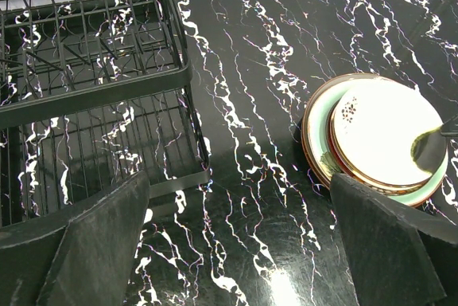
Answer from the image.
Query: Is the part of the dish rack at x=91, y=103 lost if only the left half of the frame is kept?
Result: no
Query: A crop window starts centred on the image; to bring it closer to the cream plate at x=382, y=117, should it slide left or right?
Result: right
